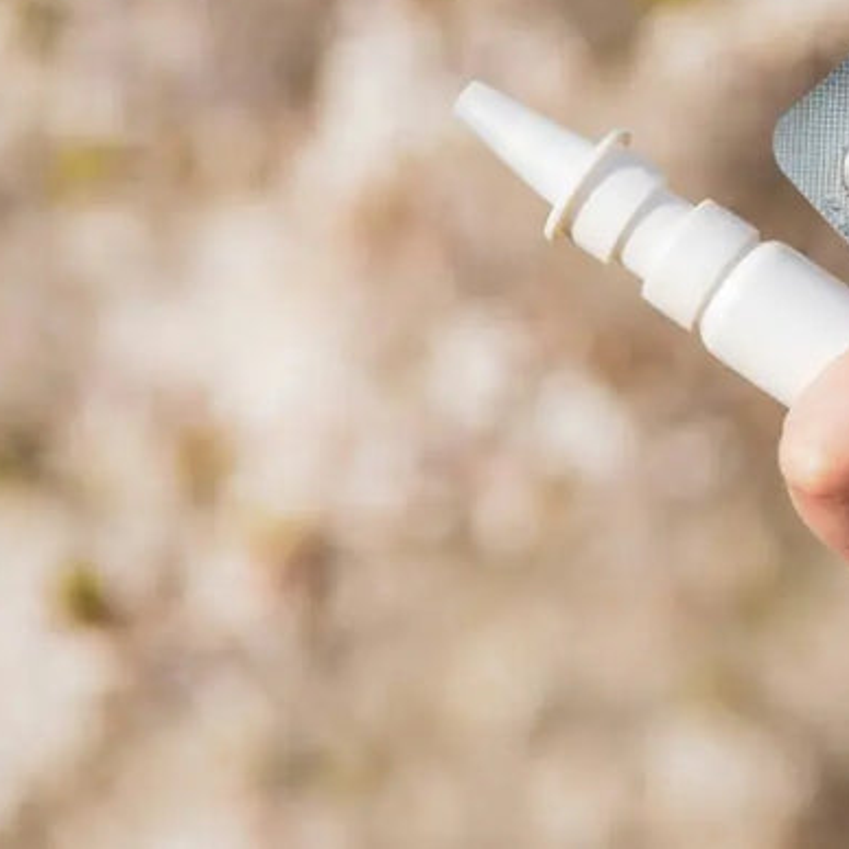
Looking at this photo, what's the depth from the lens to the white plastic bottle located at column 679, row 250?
34.2 cm
